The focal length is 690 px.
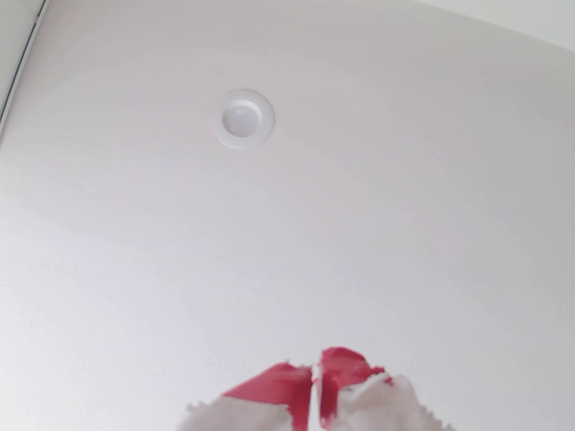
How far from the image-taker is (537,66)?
0.85 metres

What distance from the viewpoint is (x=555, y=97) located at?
83.7 centimetres

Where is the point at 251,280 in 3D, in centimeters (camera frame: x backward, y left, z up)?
(-75.0, 3.9, -7.1)

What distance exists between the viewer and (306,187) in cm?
78.0

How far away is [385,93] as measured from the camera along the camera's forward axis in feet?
2.68

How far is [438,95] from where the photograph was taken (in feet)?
2.69

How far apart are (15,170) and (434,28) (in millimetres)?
553

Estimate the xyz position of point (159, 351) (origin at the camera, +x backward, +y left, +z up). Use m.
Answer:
(-0.726, 0.137, -0.147)

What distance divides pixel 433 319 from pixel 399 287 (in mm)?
53

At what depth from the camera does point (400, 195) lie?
0.78 m

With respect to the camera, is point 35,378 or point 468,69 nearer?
point 35,378

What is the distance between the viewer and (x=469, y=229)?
778mm

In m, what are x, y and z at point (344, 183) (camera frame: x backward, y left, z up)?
(-0.784, -0.065, 0.037)

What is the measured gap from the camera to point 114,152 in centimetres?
77.9

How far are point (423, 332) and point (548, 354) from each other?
16.2 centimetres

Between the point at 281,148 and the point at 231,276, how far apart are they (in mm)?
158

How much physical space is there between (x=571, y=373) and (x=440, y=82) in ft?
1.29

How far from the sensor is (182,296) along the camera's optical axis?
2.433ft

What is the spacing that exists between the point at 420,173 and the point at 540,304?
21.4 cm
